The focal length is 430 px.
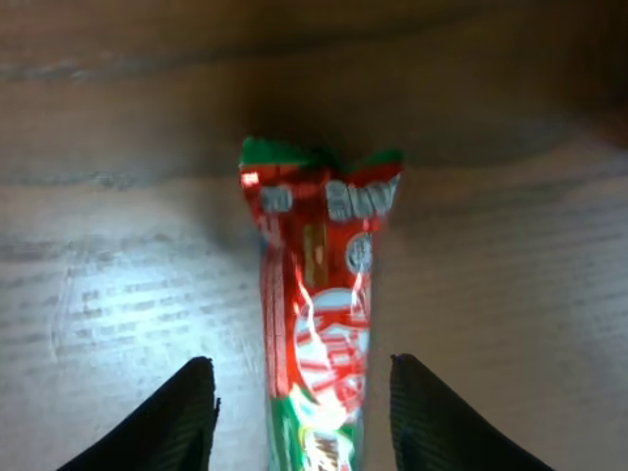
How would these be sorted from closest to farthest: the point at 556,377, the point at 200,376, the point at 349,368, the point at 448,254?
the point at 200,376 → the point at 349,368 → the point at 448,254 → the point at 556,377

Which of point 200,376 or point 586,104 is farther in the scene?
point 586,104

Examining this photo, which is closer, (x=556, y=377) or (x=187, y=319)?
(x=187, y=319)

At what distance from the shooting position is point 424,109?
0.11 metres

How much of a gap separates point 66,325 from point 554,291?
0.15 metres

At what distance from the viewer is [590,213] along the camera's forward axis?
127 mm

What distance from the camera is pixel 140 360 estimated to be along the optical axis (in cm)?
12.4

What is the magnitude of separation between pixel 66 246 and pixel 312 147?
0.07 m

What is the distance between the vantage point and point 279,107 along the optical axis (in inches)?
4.08

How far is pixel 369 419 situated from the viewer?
146 millimetres

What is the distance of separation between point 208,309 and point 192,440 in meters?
0.05

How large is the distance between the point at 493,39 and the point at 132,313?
119mm

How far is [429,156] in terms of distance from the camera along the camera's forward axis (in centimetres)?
11.4

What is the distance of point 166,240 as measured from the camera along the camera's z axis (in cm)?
11.2

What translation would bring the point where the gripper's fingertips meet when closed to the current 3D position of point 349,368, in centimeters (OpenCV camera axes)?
(1.3, -0.2, 0.8)

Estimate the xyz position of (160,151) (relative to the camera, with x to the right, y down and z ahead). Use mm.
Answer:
(-38, -21, 103)

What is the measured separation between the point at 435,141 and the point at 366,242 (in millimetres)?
38

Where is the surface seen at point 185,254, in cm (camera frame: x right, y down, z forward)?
(-3.5, 0.5, 11.4)

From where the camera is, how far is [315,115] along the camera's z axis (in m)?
0.11

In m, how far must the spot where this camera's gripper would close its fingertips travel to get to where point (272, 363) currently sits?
0.01

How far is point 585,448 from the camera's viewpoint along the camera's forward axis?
6.54 inches

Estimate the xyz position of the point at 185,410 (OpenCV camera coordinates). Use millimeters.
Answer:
(-22, 30, 71)

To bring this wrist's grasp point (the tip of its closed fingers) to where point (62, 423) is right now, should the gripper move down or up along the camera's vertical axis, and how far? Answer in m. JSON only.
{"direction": "down", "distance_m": 0.025}

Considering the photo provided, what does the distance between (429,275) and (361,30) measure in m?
0.07

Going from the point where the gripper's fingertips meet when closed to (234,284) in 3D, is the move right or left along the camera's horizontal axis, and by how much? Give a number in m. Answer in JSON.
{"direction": "left", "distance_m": 0.018}

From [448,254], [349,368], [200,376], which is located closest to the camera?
[200,376]

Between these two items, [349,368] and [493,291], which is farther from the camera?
[493,291]
